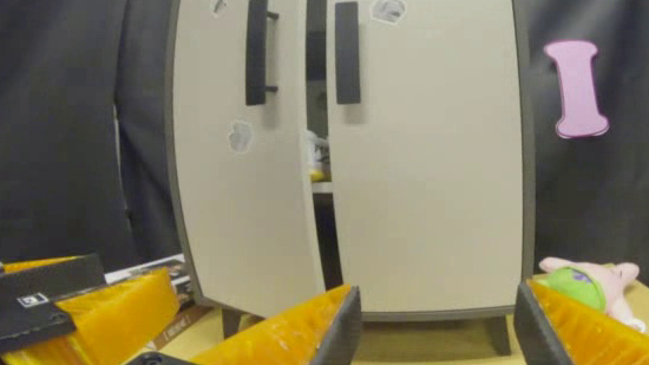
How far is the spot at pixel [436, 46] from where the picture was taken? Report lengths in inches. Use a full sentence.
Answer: The spot at pixel [436, 46] has a depth from the camera of 16.3 in.
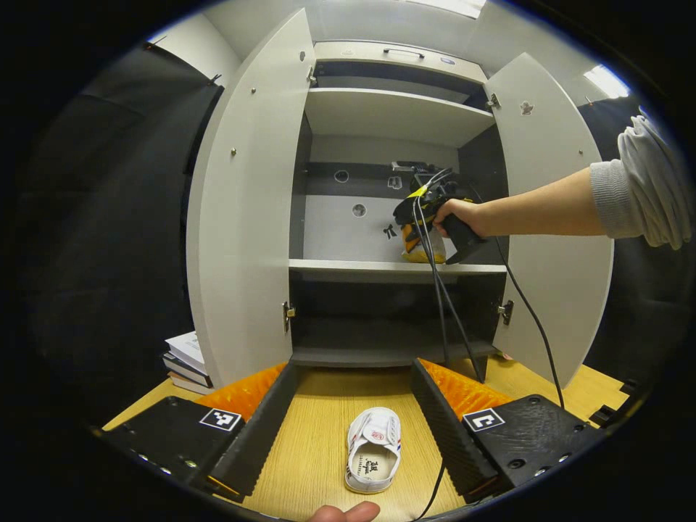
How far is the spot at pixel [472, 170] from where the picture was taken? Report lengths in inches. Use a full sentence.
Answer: The spot at pixel [472, 170] has a depth from the camera of 22.0 in.
